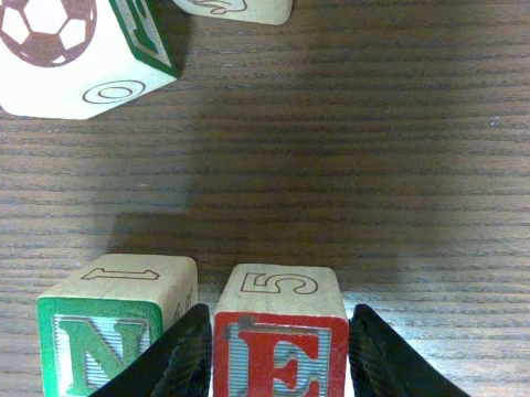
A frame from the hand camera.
If the robot exchanged the positions of the red-faced cube near column 279, row 353 and the pale wooden cube near column 110, row 309, would the red-faced cube near column 279, row 353 appear on the right or left of the pale wooden cube near column 110, row 309? Return JSON.
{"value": "left"}
Passing an item from the spot of the pale wooden cube near column 110, row 309 to the spot of the red-faced cube near column 279, row 353, which image direction does it move: left or right? Return JSON.
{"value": "right"}
